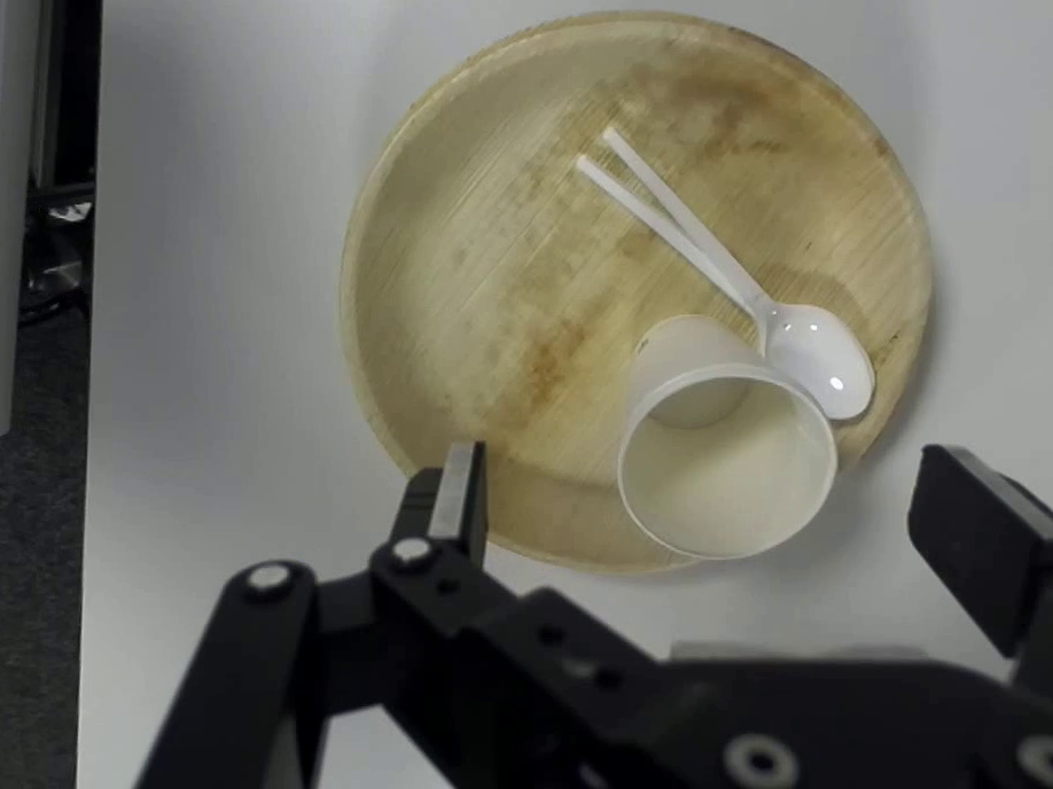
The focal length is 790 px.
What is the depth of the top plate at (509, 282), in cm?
32.7
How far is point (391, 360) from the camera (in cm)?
35.7
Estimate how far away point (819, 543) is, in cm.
41.8
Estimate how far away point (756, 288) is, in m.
0.341
